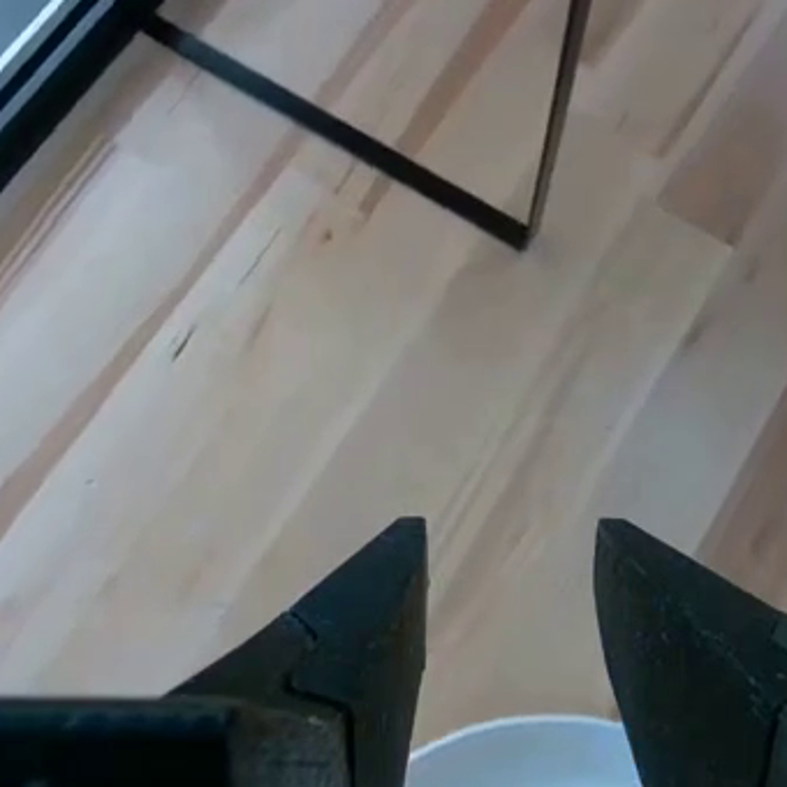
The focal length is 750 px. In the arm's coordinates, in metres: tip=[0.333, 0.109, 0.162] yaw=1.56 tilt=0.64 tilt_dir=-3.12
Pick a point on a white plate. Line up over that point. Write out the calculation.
White plate: pixel (521, 774)
Spot straight below the gripper: (490, 611)
Gap right in the picture ≈ 0.010 m
Gap up in the picture ≈ -0.055 m
Picture right, in the arm's axes = (cos(yaw), sin(yaw)) = (cos(1.56), sin(1.56)) = (0.011, 1.000)
Picture up, in the arm's axes = (-sin(yaw), cos(yaw)) = (-1.000, 0.011)
Move = gap right × picture right + gap up × picture up = 0.010 × (0.011, 1.000) + (-0.055) × (-1.000, 0.011) = (0.055, 0.009) m
New position = tip + move = (0.333, 0.109) + (0.055, 0.009) = (0.388, 0.118) m
Distance to move = √(0.055² + 0.009²) = 0.056 m
Lined up before moving (within 0.02 m)? 0.056 ≥ 0.02, so no
